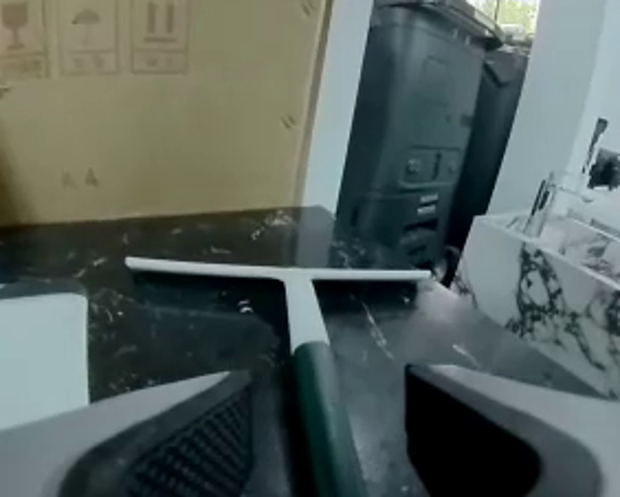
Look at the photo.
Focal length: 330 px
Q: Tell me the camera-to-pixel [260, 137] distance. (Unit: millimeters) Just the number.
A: 343
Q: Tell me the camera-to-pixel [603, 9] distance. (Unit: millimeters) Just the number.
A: 656
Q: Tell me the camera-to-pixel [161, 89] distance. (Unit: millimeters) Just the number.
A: 264
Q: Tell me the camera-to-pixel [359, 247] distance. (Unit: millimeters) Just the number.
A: 350
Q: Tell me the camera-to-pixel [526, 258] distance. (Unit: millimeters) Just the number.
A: 602
